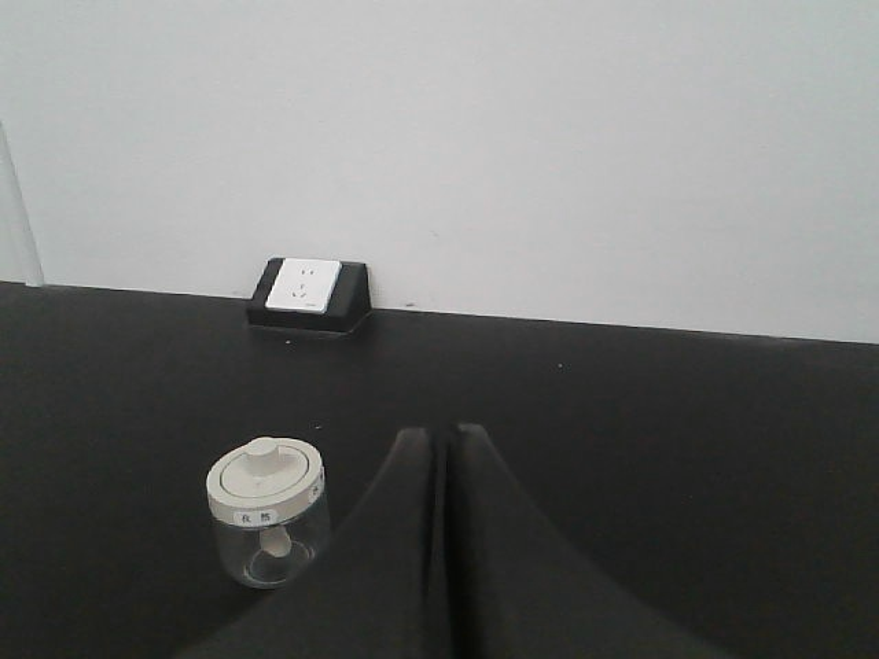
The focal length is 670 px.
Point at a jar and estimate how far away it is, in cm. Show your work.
Location: (267, 488)
Edges: (214, 520), (325, 504)
Span in pixels = sqrt((325 - 214)^2 + (520 - 504)^2) = 112 px
True span ≈ 7.4 cm
Depth = focal length * true span / span in pixels = 670 * 7.4 / 112 = 44.3 cm
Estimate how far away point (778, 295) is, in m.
0.804
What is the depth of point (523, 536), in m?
0.084
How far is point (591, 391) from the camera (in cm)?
71.3
